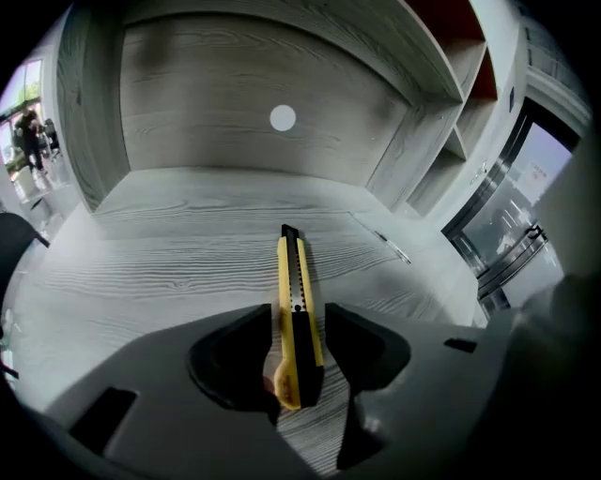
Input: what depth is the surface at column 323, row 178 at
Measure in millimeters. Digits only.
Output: 352
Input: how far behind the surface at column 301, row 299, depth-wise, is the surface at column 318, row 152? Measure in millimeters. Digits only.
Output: 190
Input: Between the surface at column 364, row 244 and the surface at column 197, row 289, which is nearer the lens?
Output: surface at column 197, row 289
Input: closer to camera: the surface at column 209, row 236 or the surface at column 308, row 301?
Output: surface at column 308, row 301
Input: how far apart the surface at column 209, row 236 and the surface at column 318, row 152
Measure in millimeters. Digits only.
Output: 288
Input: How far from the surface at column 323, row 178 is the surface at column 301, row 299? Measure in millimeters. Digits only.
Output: 325
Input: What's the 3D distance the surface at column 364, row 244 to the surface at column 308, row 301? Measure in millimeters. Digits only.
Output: 144
